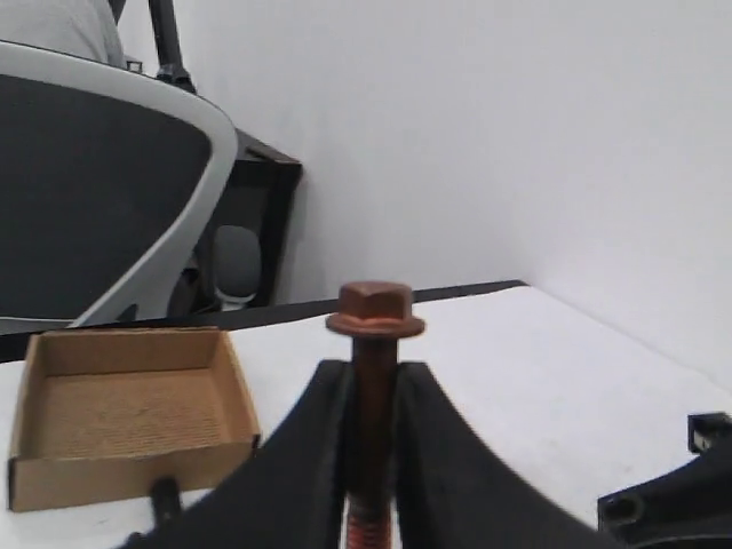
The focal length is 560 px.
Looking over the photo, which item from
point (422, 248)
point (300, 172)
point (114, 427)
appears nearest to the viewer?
point (114, 427)

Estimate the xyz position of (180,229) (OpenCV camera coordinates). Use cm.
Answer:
(-25.1, -2.8, 76.0)

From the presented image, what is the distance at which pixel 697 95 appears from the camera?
2.356 feet

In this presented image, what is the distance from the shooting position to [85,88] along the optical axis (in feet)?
1.99

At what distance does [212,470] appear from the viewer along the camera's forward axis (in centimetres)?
39.5

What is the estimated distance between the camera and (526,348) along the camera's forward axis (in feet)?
2.35

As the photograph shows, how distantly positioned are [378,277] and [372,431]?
1.23m

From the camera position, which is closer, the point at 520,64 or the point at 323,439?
the point at 323,439

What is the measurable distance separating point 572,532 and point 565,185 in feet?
2.96

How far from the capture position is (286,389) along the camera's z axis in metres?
0.53

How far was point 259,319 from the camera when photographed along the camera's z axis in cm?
65.6

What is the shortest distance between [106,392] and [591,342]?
0.60 metres

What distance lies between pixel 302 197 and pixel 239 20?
2.251ft

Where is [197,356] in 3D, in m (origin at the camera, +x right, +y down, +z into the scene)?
(-0.158, 0.099, 0.527)

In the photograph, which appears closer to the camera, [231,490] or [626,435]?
[231,490]

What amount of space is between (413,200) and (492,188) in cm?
22.4

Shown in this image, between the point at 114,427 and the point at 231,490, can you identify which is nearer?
the point at 231,490

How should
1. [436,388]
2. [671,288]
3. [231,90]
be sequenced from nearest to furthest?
[436,388]
[671,288]
[231,90]

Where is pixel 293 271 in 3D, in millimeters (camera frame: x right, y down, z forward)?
(-216, 64, 1654)

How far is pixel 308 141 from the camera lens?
1548 mm

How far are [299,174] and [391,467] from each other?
4.965 ft

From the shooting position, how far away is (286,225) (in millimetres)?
1654

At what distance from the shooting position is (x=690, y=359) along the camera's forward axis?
76.5cm
